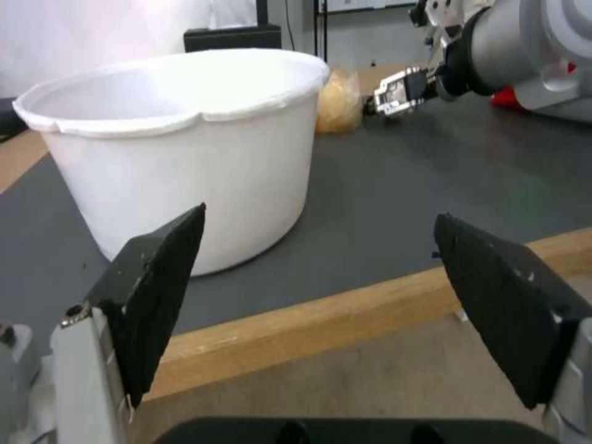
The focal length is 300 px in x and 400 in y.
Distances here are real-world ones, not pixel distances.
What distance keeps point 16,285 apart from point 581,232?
436mm

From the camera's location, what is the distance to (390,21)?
291.9 cm

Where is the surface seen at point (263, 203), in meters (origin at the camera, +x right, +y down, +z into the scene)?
(-0.022, -0.010, 0.207)

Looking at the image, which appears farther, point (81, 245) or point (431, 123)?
point (431, 123)

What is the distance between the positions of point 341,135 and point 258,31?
32.5 centimetres

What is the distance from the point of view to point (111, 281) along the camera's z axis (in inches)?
3.21

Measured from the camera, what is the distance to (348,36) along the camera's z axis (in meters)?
2.877

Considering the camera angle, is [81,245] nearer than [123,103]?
Yes

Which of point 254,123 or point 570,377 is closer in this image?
point 570,377

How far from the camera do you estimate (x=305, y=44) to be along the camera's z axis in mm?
2745

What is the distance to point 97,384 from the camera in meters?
0.061

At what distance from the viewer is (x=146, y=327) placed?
0.084m

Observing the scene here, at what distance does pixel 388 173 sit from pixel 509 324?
9.71 inches

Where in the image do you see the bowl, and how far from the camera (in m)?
(179, 155), 0.163 m

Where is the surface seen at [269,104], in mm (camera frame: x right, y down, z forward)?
(-14, -51, 171)

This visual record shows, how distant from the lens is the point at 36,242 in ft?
0.824

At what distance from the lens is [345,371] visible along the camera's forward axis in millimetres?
1125

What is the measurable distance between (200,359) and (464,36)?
0.359 meters
